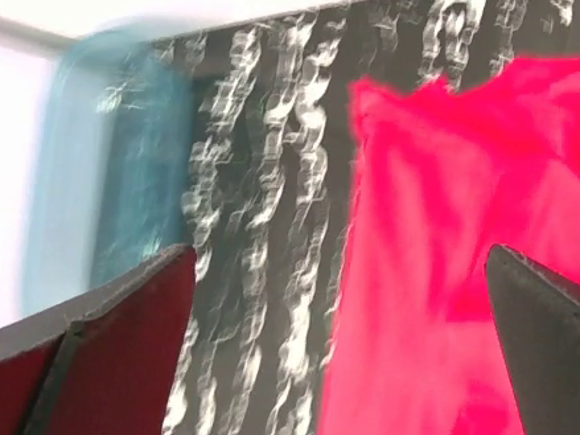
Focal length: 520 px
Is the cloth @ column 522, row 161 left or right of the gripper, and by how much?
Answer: 11.5 centimetres to the right.
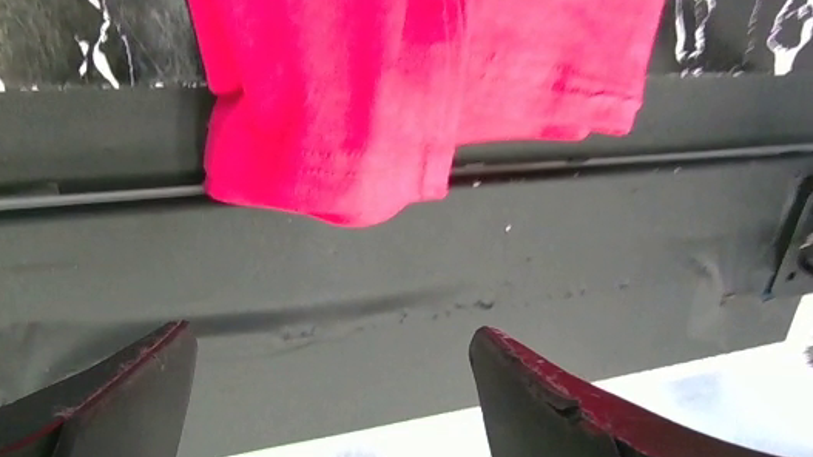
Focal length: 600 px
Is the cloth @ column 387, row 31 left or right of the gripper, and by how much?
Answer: 1.6 centimetres to the right.
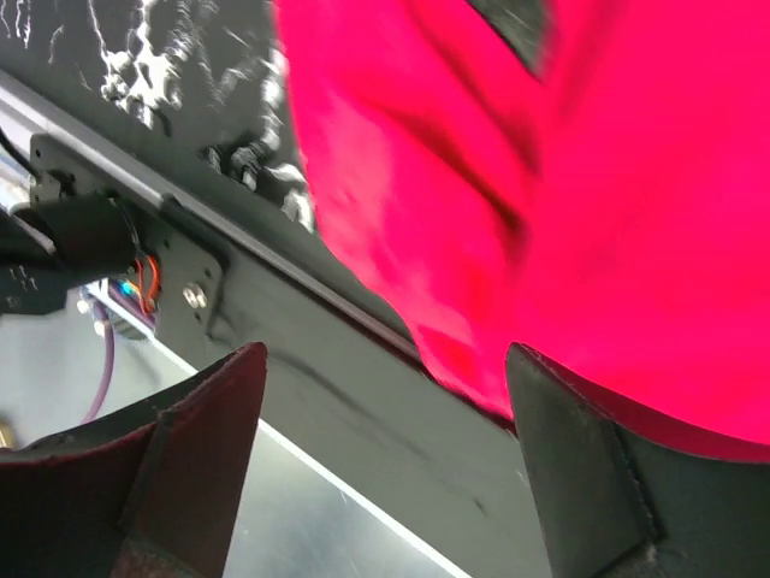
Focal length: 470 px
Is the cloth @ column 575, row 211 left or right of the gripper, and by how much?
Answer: 7.3 centimetres to the right.
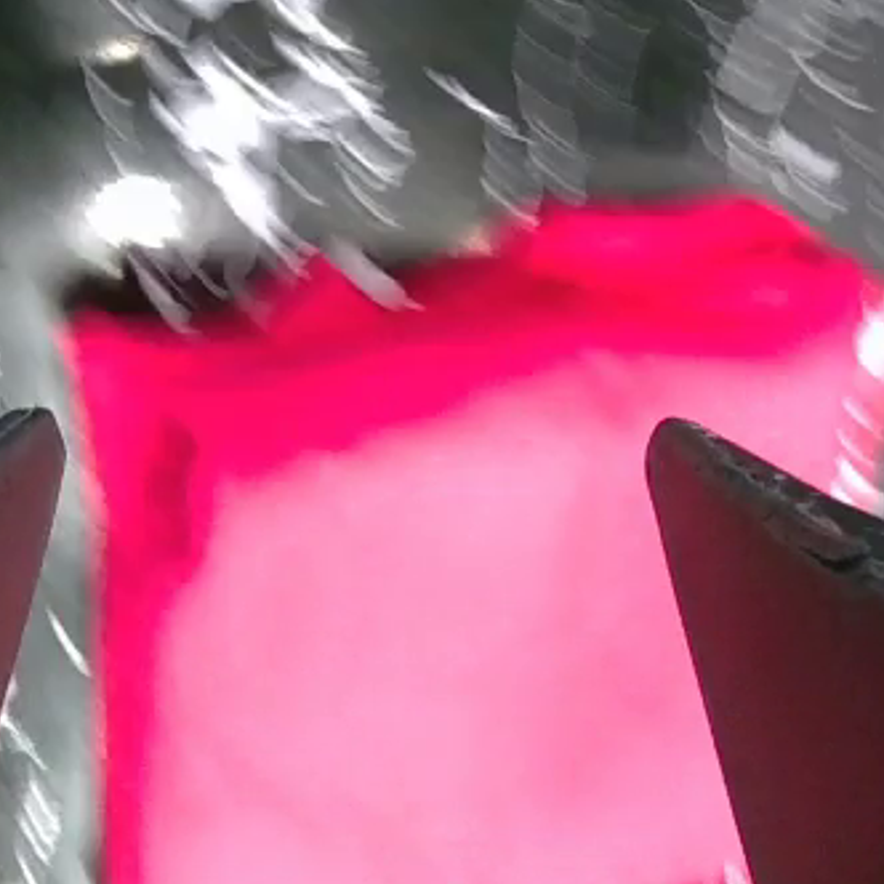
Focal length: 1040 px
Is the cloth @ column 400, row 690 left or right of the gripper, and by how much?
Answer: 1.1 centimetres to the right.
